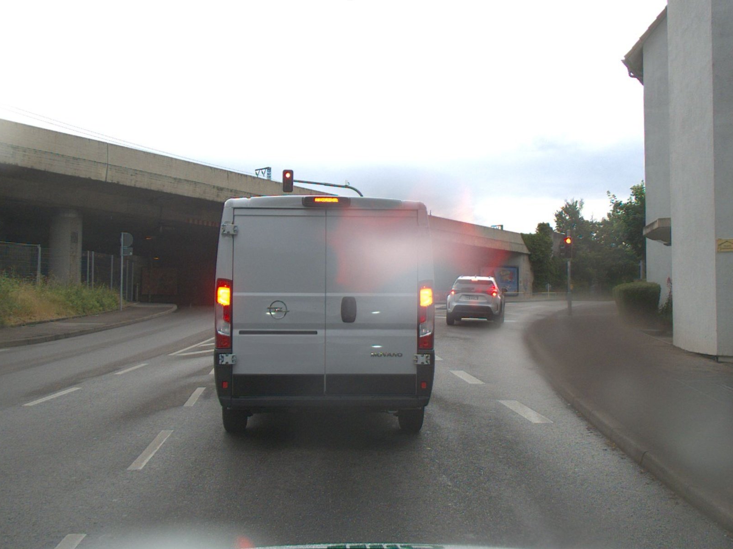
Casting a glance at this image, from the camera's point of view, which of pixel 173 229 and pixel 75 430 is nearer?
pixel 75 430

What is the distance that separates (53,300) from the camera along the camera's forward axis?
82.7 ft

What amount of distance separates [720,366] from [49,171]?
1130 inches

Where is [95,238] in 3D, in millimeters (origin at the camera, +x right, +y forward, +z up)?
(-19984, 53923, 2548)

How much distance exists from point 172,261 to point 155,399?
65.8 meters

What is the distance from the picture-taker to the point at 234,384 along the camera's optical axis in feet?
21.5

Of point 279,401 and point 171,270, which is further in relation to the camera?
point 171,270

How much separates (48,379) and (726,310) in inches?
433

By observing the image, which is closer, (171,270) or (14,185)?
(14,185)

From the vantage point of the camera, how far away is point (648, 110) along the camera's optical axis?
2702cm

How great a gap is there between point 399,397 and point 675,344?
34.3 feet

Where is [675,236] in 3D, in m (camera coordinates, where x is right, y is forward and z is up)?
(6.35, 15.40, 0.75)

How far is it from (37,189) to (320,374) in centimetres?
3173

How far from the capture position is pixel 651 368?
11.6 metres

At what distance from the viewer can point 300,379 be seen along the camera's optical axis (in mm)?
6554

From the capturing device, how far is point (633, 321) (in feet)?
71.5

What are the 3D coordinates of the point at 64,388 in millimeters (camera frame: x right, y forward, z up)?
(-4220, 10227, -1515)

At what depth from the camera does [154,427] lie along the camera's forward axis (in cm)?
756

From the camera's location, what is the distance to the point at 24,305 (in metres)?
22.1

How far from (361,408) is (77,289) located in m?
26.2

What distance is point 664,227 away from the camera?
55.8 feet

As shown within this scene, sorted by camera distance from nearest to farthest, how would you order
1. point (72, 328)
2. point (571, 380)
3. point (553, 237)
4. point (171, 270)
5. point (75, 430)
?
1. point (75, 430)
2. point (571, 380)
3. point (72, 328)
4. point (171, 270)
5. point (553, 237)

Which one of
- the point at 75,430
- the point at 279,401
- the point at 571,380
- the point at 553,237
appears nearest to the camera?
the point at 279,401
